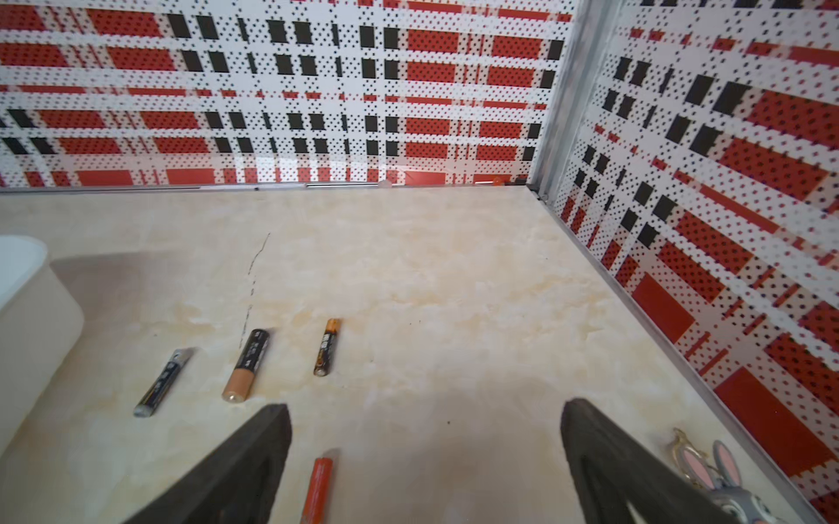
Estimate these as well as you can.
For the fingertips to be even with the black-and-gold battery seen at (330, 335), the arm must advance 121 millimetres.
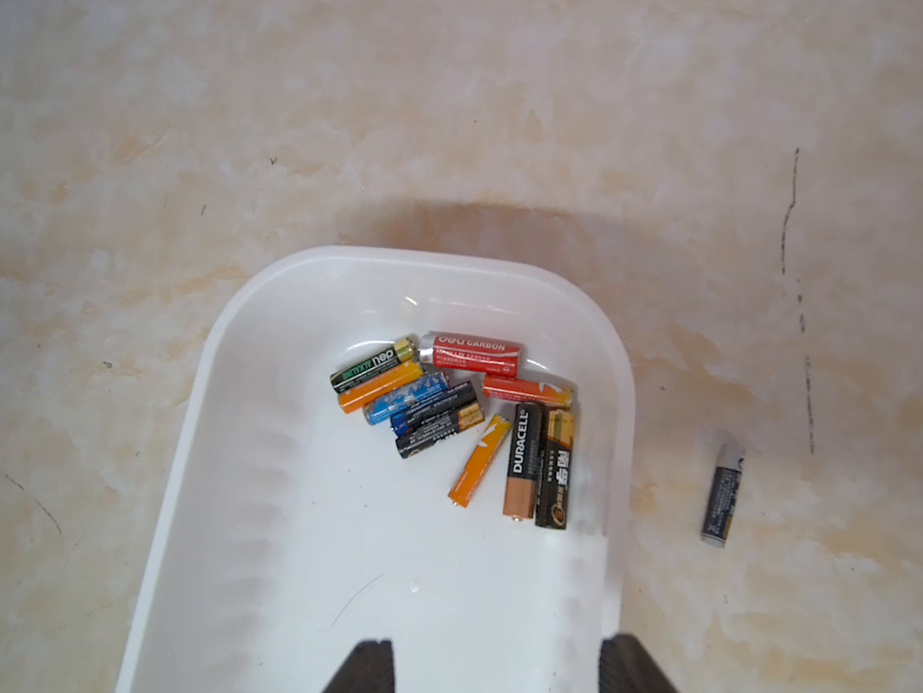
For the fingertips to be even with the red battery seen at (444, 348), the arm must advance 157 millimetres.
